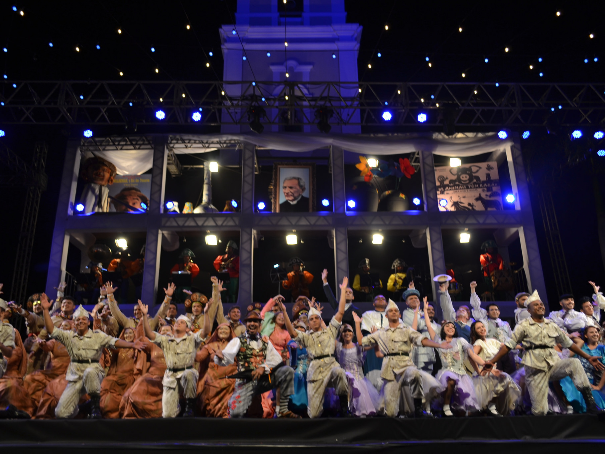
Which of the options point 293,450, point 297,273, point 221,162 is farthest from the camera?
point 221,162

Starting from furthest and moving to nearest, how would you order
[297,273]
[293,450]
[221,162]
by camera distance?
1. [221,162]
2. [297,273]
3. [293,450]

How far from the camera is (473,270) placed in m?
13.6

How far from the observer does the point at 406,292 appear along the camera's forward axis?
769cm

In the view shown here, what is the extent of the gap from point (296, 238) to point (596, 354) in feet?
24.8

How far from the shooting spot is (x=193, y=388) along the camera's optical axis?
590 centimetres

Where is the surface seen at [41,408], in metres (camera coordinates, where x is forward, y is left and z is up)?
(6.08, 3.21, -2.24)

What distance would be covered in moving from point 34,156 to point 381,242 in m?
9.16

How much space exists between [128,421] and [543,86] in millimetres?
14505

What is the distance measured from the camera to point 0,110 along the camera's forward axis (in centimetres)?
1084

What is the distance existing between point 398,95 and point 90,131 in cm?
777

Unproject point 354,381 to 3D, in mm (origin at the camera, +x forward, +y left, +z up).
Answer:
(5997, -620, -1856)

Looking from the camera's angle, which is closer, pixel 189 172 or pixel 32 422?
pixel 32 422

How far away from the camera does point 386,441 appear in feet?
18.0

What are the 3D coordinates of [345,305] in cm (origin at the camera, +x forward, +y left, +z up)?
(743, -64, -117)

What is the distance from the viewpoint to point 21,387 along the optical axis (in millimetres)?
6226

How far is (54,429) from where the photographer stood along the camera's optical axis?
5540 mm

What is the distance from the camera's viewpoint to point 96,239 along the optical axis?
12866 mm

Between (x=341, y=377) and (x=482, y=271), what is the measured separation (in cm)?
758

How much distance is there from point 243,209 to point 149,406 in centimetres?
692

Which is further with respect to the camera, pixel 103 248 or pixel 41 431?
pixel 103 248

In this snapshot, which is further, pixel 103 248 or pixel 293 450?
pixel 103 248

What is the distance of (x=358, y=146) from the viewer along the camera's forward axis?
1243cm
